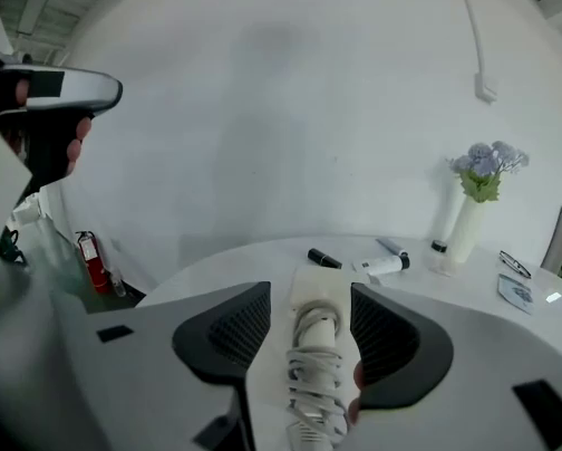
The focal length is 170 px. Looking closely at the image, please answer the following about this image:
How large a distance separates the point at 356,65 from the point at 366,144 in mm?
239

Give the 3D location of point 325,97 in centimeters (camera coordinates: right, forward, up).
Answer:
(11.3, 37.2, 35.1)

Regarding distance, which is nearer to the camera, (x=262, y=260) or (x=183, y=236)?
(x=262, y=260)

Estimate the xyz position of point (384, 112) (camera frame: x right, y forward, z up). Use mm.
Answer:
(280, 345, 311)

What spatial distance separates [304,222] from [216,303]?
1.474 ft

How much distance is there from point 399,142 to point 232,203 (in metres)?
0.554

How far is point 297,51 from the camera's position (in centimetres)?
33.5

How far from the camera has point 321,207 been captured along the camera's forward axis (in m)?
0.488

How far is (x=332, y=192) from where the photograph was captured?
465 mm

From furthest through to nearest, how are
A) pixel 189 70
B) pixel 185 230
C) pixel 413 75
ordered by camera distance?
pixel 185 230, pixel 189 70, pixel 413 75

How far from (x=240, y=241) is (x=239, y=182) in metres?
0.208

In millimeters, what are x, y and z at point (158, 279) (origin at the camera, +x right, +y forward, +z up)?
(-675, 841, -309)

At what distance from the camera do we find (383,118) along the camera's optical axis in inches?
13.91

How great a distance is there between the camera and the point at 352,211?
471mm

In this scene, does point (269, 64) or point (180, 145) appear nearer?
point (269, 64)

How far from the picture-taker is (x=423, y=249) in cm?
38.5

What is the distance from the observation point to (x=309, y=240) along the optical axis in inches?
17.37

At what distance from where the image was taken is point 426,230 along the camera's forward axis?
17.05 inches

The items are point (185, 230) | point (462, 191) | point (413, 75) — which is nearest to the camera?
point (413, 75)

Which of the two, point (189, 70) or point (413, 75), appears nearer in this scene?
point (413, 75)

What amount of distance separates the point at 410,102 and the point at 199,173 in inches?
28.02

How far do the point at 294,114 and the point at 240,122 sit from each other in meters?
0.169

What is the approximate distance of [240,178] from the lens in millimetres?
515
